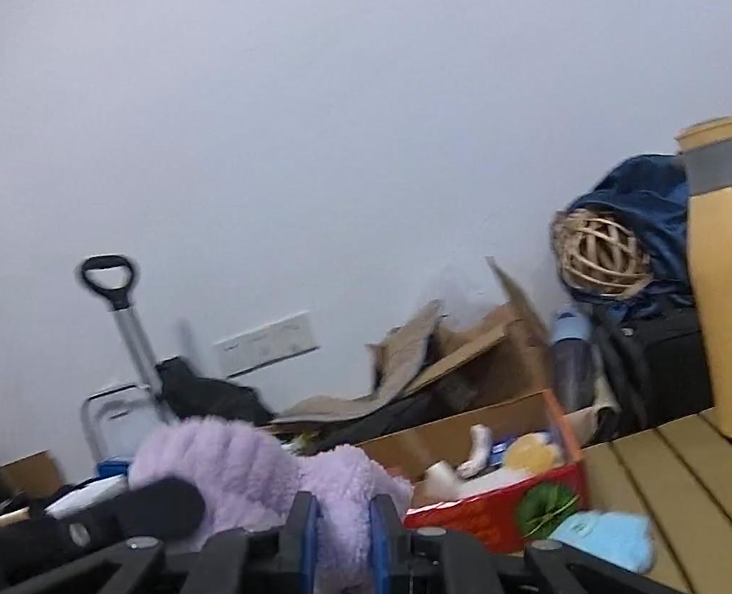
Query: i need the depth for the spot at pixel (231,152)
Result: 1.24 m.
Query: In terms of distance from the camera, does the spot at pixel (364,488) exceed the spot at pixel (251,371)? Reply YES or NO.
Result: NO.
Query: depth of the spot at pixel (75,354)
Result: 1.38 m.
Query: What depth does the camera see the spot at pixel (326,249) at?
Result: 1.22 m.
